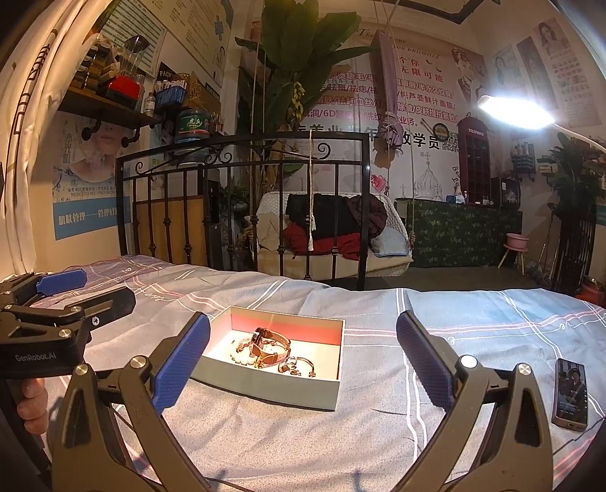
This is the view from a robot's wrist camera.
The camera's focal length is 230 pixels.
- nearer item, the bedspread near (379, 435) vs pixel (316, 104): the bedspread near (379, 435)
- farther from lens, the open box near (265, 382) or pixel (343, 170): pixel (343, 170)
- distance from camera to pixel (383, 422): 0.18 m
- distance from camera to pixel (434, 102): 2.29 m
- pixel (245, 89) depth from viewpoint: 2.21 m
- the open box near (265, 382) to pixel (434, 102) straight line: 3.41 m
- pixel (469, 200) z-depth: 2.37 m
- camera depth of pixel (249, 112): 2.32 m
